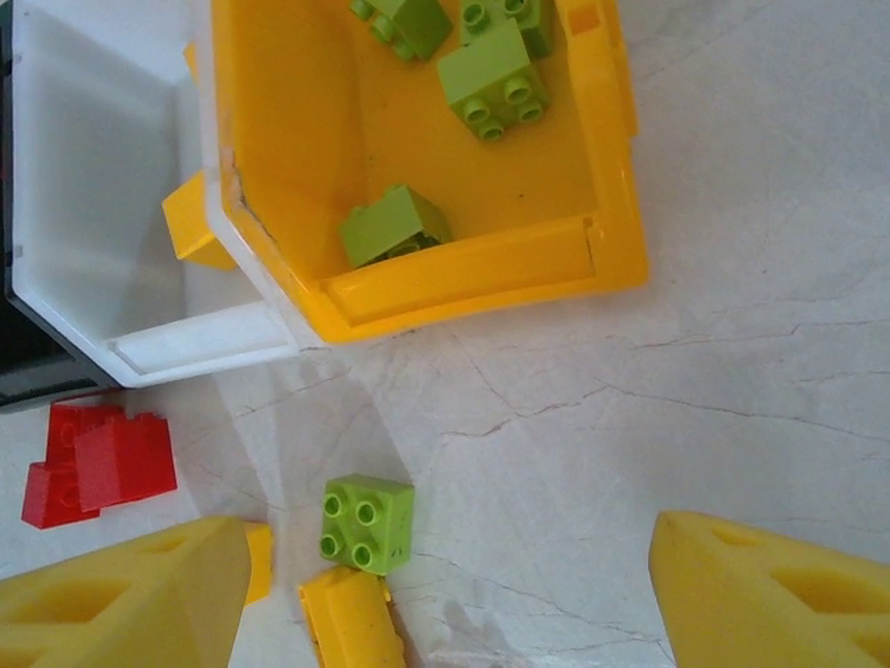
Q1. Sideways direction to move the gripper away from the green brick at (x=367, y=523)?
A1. Right.

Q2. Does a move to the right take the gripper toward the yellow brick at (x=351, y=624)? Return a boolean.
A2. False

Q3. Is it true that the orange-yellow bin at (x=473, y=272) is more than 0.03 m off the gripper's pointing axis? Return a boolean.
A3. False

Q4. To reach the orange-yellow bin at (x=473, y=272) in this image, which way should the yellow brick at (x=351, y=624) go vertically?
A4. Up.

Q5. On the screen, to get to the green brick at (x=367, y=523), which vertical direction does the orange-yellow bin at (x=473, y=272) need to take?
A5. Down.

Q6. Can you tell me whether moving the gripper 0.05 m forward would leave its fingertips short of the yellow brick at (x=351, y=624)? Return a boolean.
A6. True

